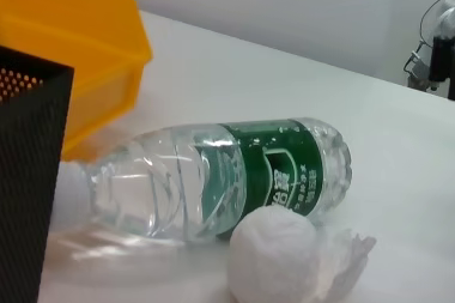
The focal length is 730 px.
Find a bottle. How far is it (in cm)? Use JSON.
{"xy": [224, 179], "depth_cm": 37.7}
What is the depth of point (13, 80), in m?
0.288
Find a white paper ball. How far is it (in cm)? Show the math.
Position in the image: (284, 264)
Opposite edges: (228, 249), (351, 291)
Span in pixels = √((351 − 228)² + (291 − 249)²) = 130 px
Real span ≈ 6.2 cm
Distance from the camera = focal length × real span / span in pixels = 730 × 6.2 / 130 = 34.8 cm
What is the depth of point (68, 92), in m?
0.283
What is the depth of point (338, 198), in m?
0.433
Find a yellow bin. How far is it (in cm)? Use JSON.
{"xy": [26, 19], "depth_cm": 48.9}
